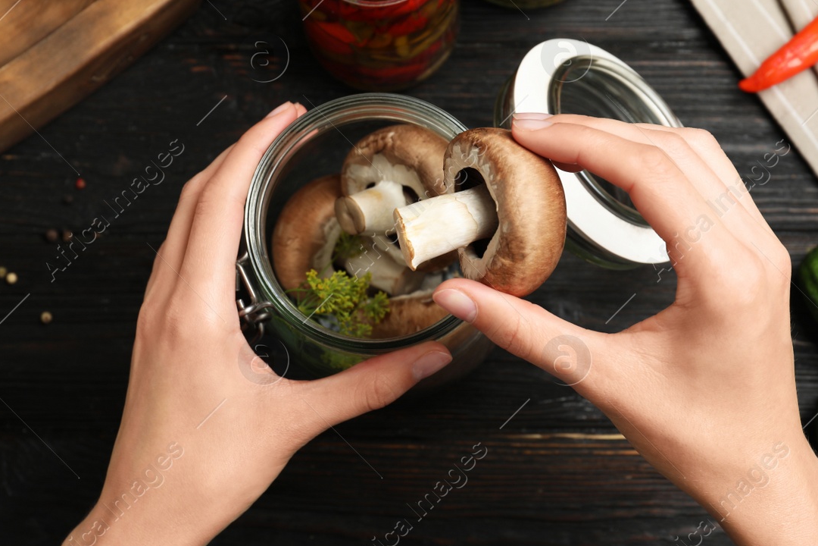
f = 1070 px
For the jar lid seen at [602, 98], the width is 9.6 cm.
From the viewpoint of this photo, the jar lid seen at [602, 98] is 45.9 cm away.
